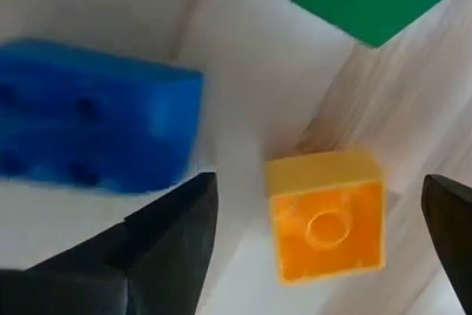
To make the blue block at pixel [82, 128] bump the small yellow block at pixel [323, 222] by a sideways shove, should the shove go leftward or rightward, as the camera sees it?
Rightward
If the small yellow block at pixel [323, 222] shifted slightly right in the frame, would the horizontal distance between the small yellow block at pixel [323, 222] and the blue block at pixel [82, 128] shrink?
No
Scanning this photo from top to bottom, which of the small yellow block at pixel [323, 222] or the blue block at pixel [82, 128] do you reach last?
The small yellow block
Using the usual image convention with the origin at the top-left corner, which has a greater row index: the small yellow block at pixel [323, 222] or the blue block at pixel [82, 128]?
The small yellow block
